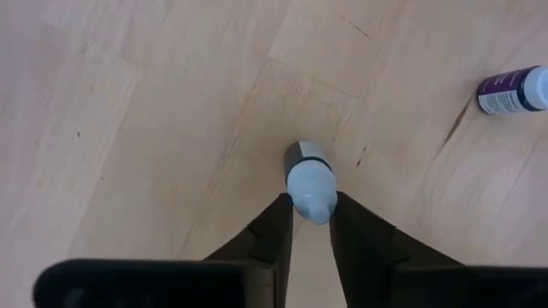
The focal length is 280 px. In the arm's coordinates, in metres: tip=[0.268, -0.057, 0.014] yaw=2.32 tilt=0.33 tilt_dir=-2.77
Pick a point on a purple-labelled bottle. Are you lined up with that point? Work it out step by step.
Purple-labelled bottle: at (510, 90)
Spot straight below the gripper: (301, 204)
Gap right in the image ≈ 0.092 m
Gap up in the image ≈ 0.047 m
Image right, in the arm's axes = (cos(yaw), sin(yaw)) = (cos(2.32), sin(2.32)) = (-0.681, 0.732)
Image up, in the arm's axes = (-sin(yaw), cos(yaw)) = (-0.732, -0.681)
Move = gap right * image right + gap up * image up = 0.092 * (-0.681, 0.732) + 0.047 * (-0.732, -0.681) = (-0.097, 0.035) m
Goal = tip + move = (0.268, -0.057) + (-0.097, 0.035) = (0.171, -0.022) m
Distance to move = sqrt((-0.097)^2 + 0.035^2) = 0.103 m
Lined up (within 0.02 m)? 0.103 >= 0.02, so no
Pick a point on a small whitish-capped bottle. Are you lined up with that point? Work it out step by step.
Small whitish-capped bottle: at (308, 181)
Spot straight below the gripper: (301, 204)
Gap right in the image ≈ -0.002 m
Gap up in the image ≈ 0.011 m
Image right, in the arm's axes = (cos(yaw), sin(yaw)) = (cos(2.32), sin(2.32)) = (-0.681, 0.732)
Image up, in the arm's axes = (-sin(yaw), cos(yaw)) = (-0.732, -0.681)
Move = gap right * image right + gap up * image up = -0.002 * (-0.681, 0.732) + 0.011 * (-0.732, -0.681) = (-0.007, -0.009) m
Goal = tip + move = (0.268, -0.057) + (-0.007, -0.009) = (0.261, -0.066) m
Distance to move = sqrt((-0.007)^2 + (-0.009)^2) = 0.011 m
Lined up (within 0.02 m)? 0.011 < 0.02, so yes
